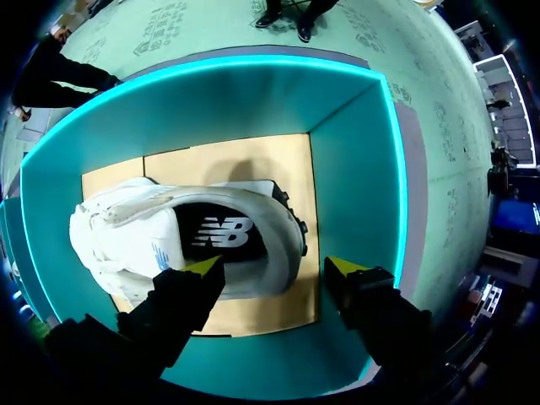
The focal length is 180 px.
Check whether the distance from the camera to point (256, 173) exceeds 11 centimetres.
yes
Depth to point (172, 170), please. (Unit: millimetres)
around 184 millimetres
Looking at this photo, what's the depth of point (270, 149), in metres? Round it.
around 0.20 metres
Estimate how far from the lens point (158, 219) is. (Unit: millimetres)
around 103 millimetres
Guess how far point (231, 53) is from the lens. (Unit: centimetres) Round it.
around 20 centimetres
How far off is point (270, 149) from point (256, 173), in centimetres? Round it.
around 3 centimetres
